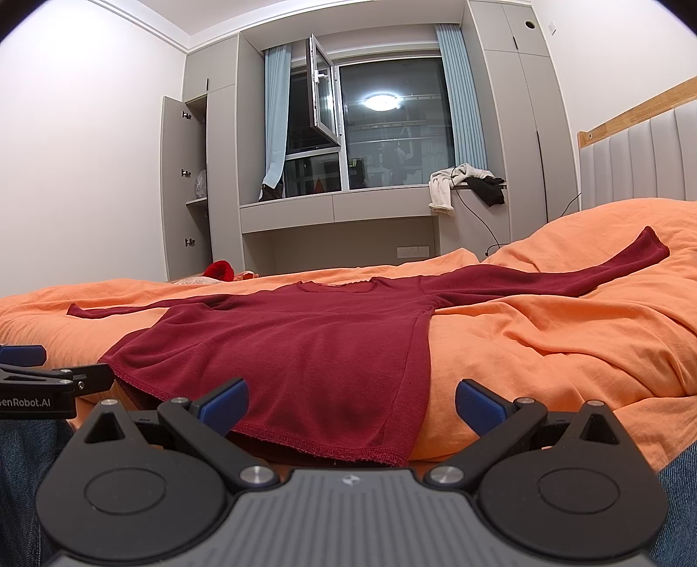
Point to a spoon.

This image doesn't seem to have a spoon in it.

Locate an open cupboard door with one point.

(183, 183)

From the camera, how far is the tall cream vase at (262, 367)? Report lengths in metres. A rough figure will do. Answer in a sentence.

This image doesn't seem to have a tall cream vase in it.

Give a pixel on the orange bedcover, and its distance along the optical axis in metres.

(566, 340), 0.3 meters

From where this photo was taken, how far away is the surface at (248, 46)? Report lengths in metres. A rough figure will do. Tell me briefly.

2.1 meters.

